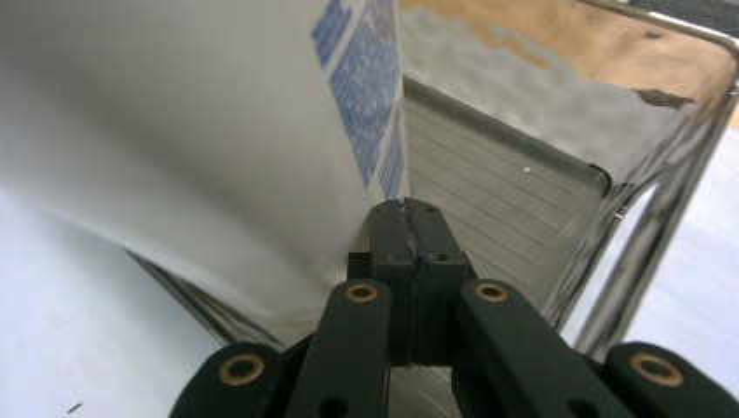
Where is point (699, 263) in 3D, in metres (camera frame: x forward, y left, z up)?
(0.157, -0.138, -0.023)

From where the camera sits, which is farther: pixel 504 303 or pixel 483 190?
pixel 483 190

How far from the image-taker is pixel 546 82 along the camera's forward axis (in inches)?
6.41

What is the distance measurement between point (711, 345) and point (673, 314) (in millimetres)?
15

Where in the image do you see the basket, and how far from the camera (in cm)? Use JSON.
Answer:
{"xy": [661, 175], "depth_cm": 11.5}

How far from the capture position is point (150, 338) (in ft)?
0.55

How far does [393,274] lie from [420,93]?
0.505ft

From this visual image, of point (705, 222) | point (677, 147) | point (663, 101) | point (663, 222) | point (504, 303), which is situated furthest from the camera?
point (705, 222)

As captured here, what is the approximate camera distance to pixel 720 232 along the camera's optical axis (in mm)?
162

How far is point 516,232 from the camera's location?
0.17 meters

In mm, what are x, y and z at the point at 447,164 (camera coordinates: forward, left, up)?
(190, -39, 22)

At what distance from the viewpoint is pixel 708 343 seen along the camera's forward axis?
5.69 inches

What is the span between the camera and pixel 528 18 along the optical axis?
0.15 metres

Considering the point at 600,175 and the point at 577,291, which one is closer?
the point at 577,291

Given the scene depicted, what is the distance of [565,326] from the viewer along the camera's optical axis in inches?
5.93

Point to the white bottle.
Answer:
(199, 131)

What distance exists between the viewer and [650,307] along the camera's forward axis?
152 millimetres

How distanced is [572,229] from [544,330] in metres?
0.12

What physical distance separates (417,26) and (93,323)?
20.7 centimetres
